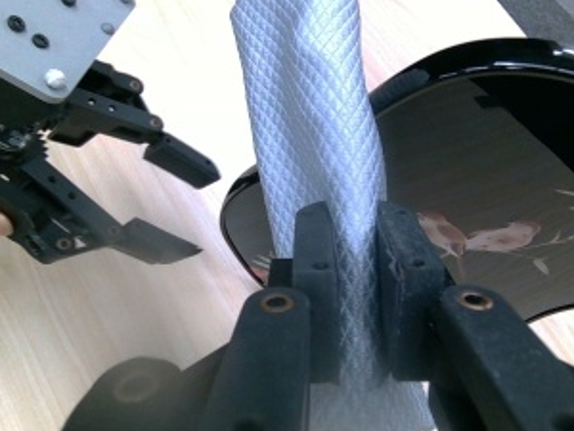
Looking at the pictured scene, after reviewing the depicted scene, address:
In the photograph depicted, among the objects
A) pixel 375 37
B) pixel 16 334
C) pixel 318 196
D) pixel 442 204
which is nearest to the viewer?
pixel 318 196

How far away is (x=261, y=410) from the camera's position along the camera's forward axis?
0.05 metres

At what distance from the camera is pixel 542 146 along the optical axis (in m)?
0.13

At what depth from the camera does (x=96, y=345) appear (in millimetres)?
299

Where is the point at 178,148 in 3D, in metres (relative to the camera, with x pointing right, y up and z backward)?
(-0.059, 0.037, -0.234)

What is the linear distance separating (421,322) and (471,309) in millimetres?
12

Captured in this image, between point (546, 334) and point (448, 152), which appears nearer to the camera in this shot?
point (448, 152)

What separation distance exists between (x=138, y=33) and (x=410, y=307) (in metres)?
0.38

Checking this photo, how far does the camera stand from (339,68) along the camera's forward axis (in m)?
0.10

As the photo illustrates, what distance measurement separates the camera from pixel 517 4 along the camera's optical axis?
128.6 cm

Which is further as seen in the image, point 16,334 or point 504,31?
point 504,31

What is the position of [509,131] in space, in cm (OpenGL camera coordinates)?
(7.2, 2.7, -13.0)

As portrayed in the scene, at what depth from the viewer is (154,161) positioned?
24.2cm

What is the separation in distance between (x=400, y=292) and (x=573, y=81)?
0.280 ft

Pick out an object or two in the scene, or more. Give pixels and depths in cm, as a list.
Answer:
- grey quilted cloth [310, 89]: 9.6 cm

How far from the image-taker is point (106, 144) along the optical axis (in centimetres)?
34.1

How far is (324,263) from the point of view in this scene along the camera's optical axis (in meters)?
0.08

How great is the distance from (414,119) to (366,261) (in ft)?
0.23
